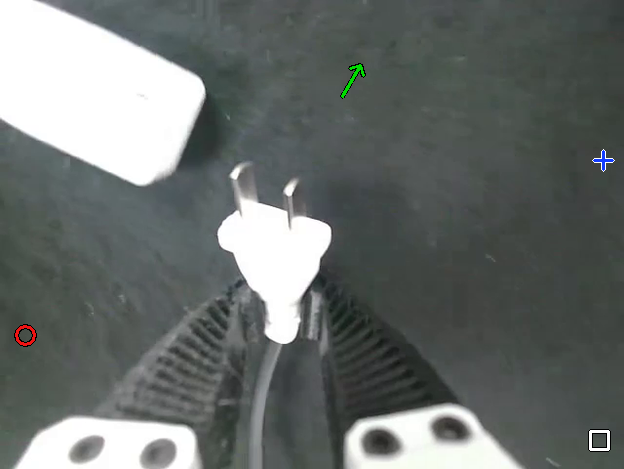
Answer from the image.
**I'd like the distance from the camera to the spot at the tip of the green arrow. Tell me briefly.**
Estimated at 12.3 centimetres.

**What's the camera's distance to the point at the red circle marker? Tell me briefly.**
Roughly 14.6 centimetres.

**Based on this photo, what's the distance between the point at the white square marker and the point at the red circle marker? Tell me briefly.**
Estimated: 20.7 centimetres.

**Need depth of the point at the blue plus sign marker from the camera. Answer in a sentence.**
The depth is 13.3 centimetres.

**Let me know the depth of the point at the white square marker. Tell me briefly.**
About 16.4 centimetres.

